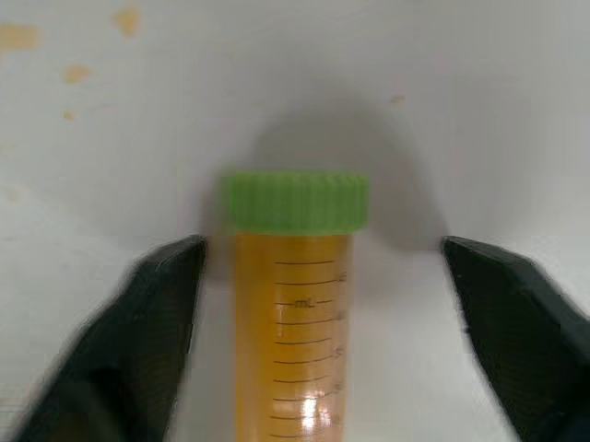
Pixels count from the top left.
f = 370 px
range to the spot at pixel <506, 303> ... 7 cm.
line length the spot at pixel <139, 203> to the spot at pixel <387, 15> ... 8 cm.
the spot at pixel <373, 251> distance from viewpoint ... 10 cm.
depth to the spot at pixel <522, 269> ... 7 cm.
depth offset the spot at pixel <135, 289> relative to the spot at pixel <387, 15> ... -3 cm.
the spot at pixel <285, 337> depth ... 9 cm.
